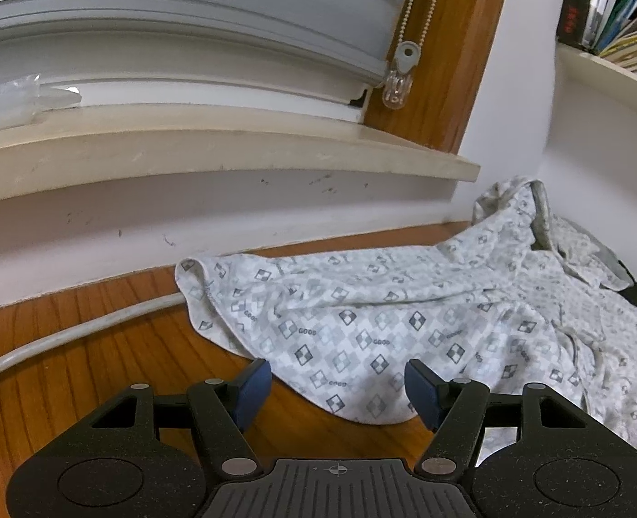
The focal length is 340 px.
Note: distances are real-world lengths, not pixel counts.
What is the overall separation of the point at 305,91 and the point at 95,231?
27.1 cm

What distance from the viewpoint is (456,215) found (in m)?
0.54

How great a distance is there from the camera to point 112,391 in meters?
0.14

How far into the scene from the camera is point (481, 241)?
36.6cm

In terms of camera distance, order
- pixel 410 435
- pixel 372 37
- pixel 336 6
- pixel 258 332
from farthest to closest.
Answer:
pixel 372 37
pixel 336 6
pixel 258 332
pixel 410 435

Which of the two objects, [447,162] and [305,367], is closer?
[305,367]

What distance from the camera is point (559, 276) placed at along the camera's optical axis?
36.6 cm

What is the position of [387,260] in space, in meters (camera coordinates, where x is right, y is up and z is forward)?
(0.064, -0.001, 0.311)

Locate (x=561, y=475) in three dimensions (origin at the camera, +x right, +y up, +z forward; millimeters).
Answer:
(46, -41, 42)

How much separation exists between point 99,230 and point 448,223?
1.567ft

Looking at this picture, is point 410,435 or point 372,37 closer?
point 410,435

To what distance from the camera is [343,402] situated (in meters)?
0.17

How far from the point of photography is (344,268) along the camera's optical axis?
283 millimetres

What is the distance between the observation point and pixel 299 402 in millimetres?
165

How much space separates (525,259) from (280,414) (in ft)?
1.15

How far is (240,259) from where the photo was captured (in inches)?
8.81

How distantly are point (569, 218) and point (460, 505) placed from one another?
3.350ft

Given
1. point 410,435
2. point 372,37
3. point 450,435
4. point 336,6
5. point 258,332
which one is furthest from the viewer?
point 372,37

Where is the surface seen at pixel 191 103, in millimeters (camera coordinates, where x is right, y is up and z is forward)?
(-120, 146, 277)

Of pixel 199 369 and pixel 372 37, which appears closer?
pixel 199 369

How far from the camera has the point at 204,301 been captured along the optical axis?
0.20 metres

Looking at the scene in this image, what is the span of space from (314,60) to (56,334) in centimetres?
33.1

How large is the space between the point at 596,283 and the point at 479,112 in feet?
1.15
